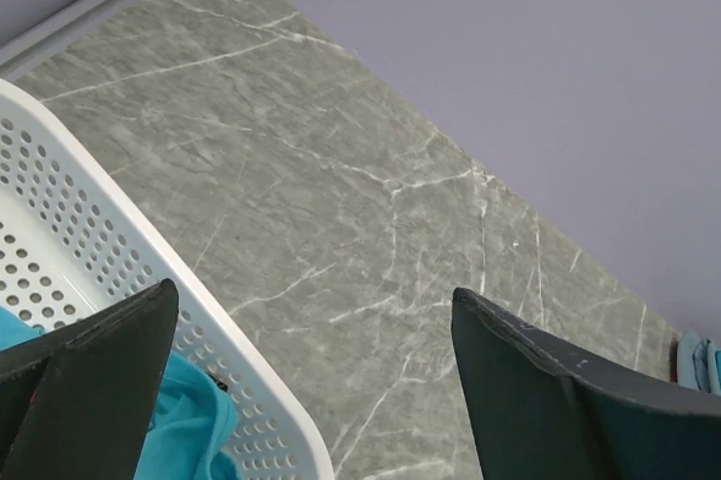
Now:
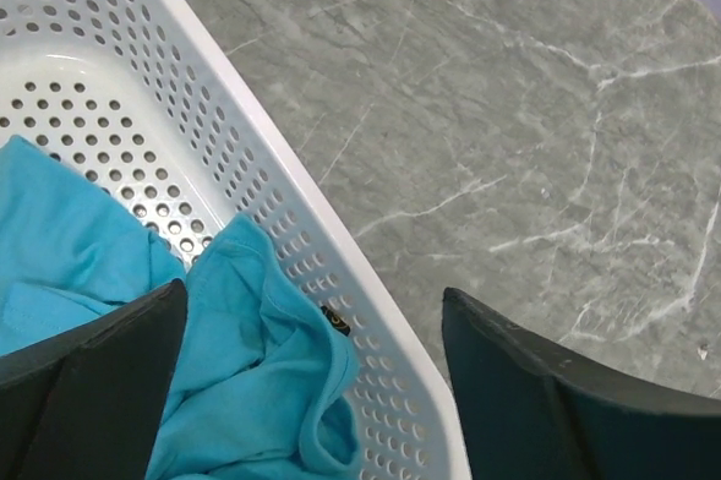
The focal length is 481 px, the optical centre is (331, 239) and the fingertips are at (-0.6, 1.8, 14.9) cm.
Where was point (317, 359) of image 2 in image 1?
[203, 416]
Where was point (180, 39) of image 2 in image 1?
[74, 169]
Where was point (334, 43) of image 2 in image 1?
[190, 170]
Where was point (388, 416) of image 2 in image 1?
[265, 459]
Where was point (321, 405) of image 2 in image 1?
[210, 453]
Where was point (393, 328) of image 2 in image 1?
[266, 379]
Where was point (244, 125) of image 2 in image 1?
[131, 231]
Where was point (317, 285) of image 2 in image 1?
[196, 356]
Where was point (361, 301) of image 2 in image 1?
[237, 361]
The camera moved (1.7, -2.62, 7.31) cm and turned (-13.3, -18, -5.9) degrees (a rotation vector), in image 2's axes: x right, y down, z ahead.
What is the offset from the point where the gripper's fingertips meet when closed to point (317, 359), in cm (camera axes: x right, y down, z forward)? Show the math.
Same point in image 1: (203, 416)
Lens distortion: small
With the camera's turn undone = (203, 416) rotated by (13.3, 18, 5.9) degrees = (350, 288)
Disparity in y = 288 − 359 = -71 px
Pixels from centre = 288 − 239 = 49 px
Depth = (focal length × move down − pixels from centre × move ahead) ÷ disparity = (481 × (-2.62) − 49 × 7.31) ÷ (-71) = (-1260.22 − 358.19) ÷ (-71) = -1618.41 ÷ (-71) = 22.8 cm
Right of the camera = (x − centre x) × depth ÷ focal length = (317 − 331) × 22.8 ÷ 481 = -0.7 cm
Down from the camera = (y − centre y) × depth ÷ focal length = (359 − 239) × 22.8 ÷ 481 = 5.7 cm
Offset = (right, down, depth) − fingertips = (-0.7, 5.7, 22.8) − (-0.6, 1.8, 14.9) = (-0.1, 3.9, 7.9) cm
If I closed now, would that point be between the fingertips? no
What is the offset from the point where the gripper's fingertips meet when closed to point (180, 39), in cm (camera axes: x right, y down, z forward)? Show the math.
Same point in image 1: (74, 169)
Lens distortion: small
With the camera's turn undone = (74, 169) rotated by (13.3, 18, 5.9) degrees = (249, 44)
Disparity in x = 249 − 180 = 69 px
Pixels from centre = 249 − 331 = -82 px
Depth = (focal length × move right − pixels from centre × move ahead) ÷ disparity = (481 × 1.7 − (-82) × 7.31) ÷ 69 = (817.7 − (-599.42)) ÷ 69 = 1417.12 ÷ 69 = 20.5 cm
Right of the camera = (x − centre x) × depth ÷ focal length = (180 − 331) × 20.5 ÷ 481 = -6.4 cm
Down from the camera = (y − centre y) × depth ÷ focal length = (39 − 239) × 20.5 ÷ 481 = -8.5 cm
Offset = (right, down, depth) − fingertips = (-6.4, -8.5, 20.5) − (-0.6, 1.8, 14.9) = (-5.8, -10.3, 5.6) cm
If I closed now, would that point be between the fingertips? no
